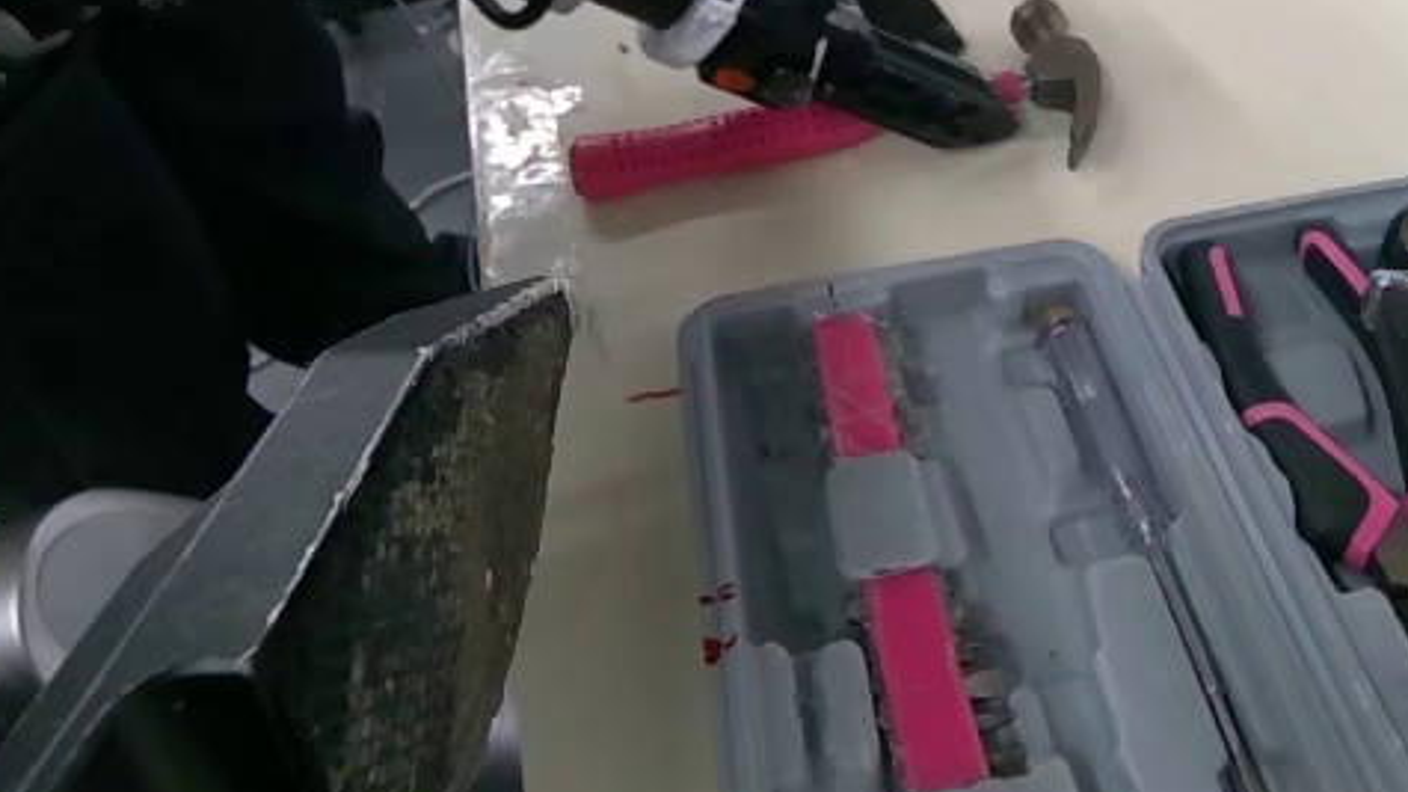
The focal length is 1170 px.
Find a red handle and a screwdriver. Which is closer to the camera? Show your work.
Red handle: pixel (612, 167), depth ≈ 37.9 cm
Screwdriver: pixel (1068, 345), depth ≈ 31.1 cm
Comparison: 31.1 < 37.9
Closer to the camera: screwdriver
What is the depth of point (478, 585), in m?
0.077
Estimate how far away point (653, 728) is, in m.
0.253
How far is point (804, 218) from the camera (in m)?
0.369
